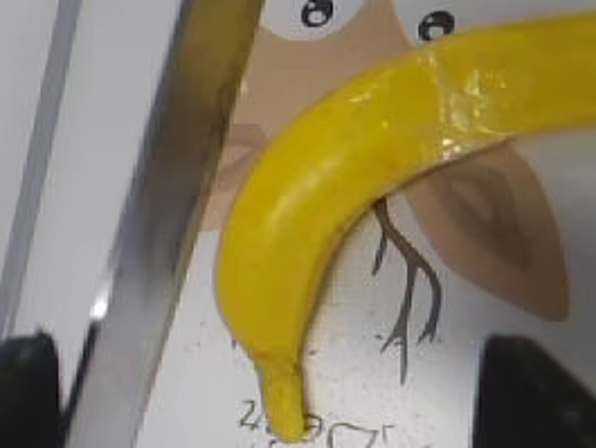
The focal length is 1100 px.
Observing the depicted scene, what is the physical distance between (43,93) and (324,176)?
11.1cm

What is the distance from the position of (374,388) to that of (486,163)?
0.247 ft

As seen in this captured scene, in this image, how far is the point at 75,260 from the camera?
35.8 cm

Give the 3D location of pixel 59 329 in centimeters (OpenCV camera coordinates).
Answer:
(-7.7, 3.4, 35.8)

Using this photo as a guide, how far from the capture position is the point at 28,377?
0.344 feet

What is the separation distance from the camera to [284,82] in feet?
1.143

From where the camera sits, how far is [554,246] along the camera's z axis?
0.329 metres

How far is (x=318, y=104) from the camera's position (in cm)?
31.7

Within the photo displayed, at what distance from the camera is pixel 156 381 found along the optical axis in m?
0.350

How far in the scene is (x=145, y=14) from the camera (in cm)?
35.9

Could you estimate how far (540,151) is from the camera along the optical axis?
33.2 centimetres

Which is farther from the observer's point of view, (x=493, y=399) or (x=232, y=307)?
(x=232, y=307)

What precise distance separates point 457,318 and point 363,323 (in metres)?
0.028

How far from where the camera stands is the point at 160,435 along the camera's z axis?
349mm

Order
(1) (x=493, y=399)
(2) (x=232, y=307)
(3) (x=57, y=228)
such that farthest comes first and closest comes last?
1. (3) (x=57, y=228)
2. (2) (x=232, y=307)
3. (1) (x=493, y=399)

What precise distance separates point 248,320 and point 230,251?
0.81 inches

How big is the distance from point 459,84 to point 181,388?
0.421 ft

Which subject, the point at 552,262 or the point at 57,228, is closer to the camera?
the point at 552,262

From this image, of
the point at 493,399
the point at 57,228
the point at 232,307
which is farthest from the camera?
the point at 57,228

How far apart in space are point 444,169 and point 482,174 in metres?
0.011

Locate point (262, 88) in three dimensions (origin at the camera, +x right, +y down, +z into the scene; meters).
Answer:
(-0.011, -0.043, 0.350)

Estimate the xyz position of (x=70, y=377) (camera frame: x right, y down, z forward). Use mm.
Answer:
(-73, 49, 356)

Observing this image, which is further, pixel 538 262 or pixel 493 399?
pixel 538 262
